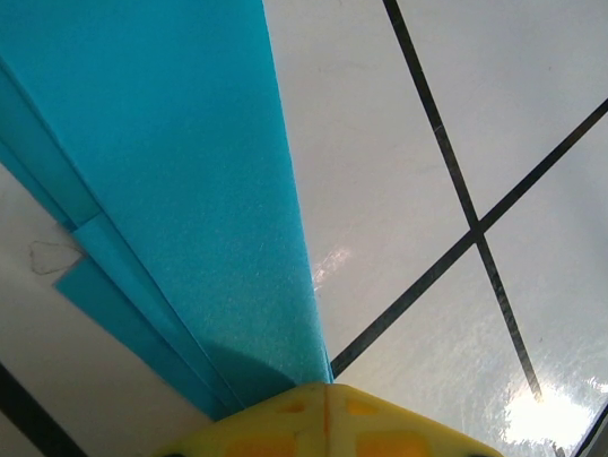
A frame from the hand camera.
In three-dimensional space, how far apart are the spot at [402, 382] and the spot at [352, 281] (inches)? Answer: Approximately 1.2 inches.
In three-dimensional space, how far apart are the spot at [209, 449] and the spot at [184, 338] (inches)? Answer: Approximately 0.8 inches.
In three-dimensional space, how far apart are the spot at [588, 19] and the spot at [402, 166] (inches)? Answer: Approximately 3.6 inches.
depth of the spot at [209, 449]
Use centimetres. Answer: Its depth is about 6.5 centimetres.
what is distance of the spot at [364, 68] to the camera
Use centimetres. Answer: Looks like 9.6 centimetres.
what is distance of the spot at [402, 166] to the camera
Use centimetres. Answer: Maybe 10.3 centimetres.
